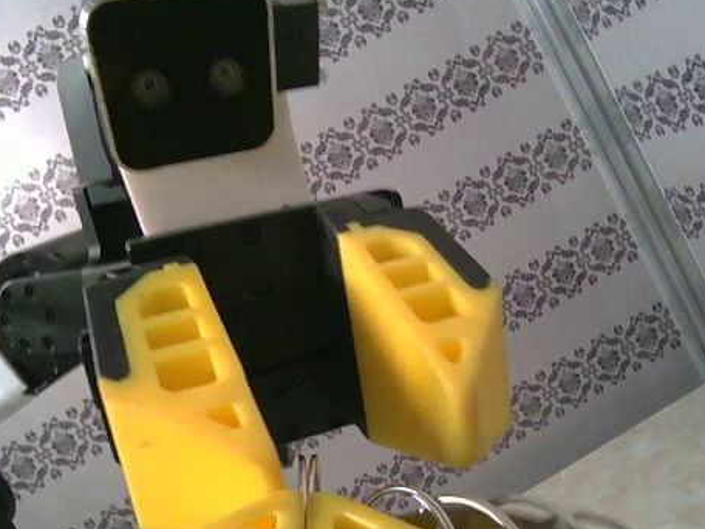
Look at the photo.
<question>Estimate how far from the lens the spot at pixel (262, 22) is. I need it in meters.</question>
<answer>0.15 m, roughly.</answer>
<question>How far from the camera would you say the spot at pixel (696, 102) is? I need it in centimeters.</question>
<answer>Close to 66 cm.</answer>
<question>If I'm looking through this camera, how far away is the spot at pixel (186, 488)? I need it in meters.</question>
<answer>Roughly 0.10 m.</answer>
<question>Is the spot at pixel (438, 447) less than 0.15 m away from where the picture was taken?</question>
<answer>Yep</answer>
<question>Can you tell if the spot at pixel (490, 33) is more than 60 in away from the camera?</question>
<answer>Nope</answer>
